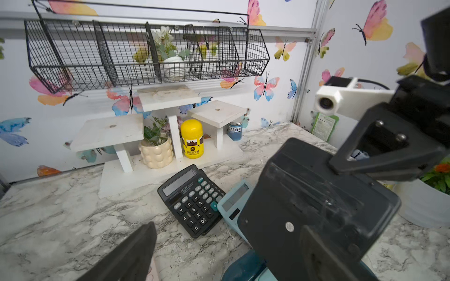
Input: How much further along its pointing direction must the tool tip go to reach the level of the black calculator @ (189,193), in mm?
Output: 240 millimetres
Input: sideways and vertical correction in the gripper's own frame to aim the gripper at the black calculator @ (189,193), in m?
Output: left by 0.094 metres, then down by 0.199 metres
